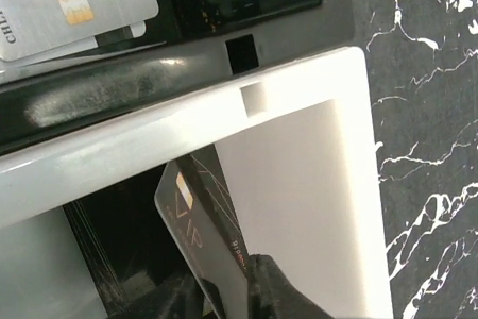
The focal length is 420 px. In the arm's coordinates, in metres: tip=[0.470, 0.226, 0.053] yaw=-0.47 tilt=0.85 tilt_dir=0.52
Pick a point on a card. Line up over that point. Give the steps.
Card: at (38, 2)
Going straight down, the gripper lands at: (185, 239)
Offset right in the picture ≈ -0.051 m
Offset up in the picture ≈ 0.082 m
Picture right, in the arm's axes = (cos(yaw), sin(yaw)) = (cos(-0.47), sin(-0.47)) = (0.892, -0.453)
Picture up, in the arm's axes = (-sin(yaw), cos(yaw)) = (0.453, 0.892)
Move = offset right × picture right + offset up × picture up = -0.051 × (0.892, -0.453) + 0.082 × (0.453, 0.892) = (-0.008, 0.096) m
Target = tip + move = (0.470, 0.226) + (-0.008, 0.096) = (0.462, 0.322) m
Distance to move = √((-0.008)² + 0.096²) = 0.096 m
Lined up already (within 0.02 m)? 0.096 ≥ 0.02, so no
